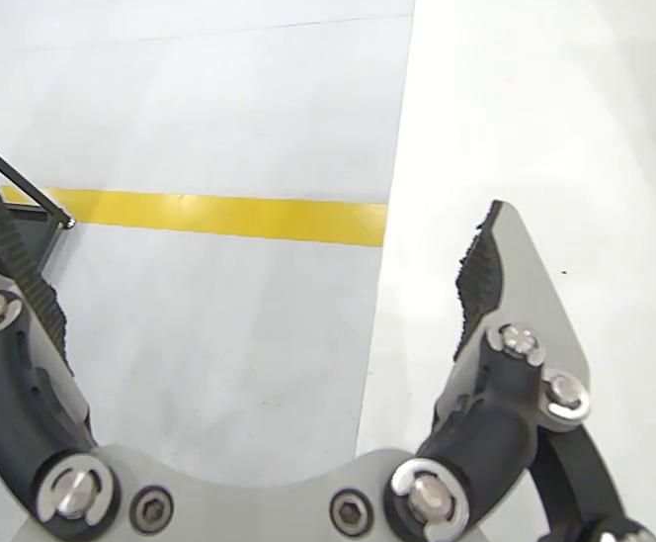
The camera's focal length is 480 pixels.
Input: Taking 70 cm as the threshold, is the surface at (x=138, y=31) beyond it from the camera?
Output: Yes
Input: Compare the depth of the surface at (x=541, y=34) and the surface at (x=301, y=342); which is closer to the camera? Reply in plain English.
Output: the surface at (x=541, y=34)
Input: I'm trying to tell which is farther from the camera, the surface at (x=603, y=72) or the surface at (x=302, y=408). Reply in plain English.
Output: The surface at (x=302, y=408) is the more distant one.
